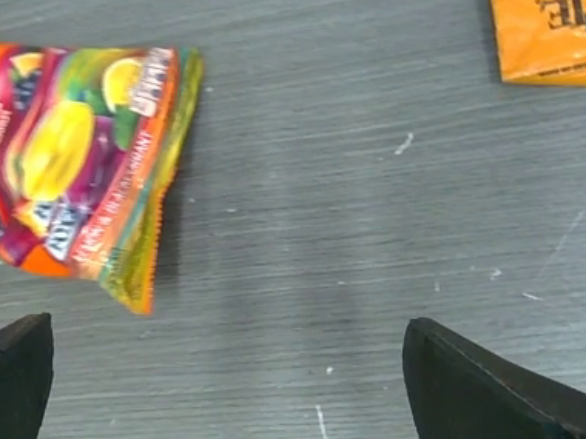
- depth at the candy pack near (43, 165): 27.5cm
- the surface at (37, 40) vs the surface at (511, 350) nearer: the surface at (511, 350)
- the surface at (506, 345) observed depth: 27.2cm
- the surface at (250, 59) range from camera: 30.8cm
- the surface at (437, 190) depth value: 28.6cm
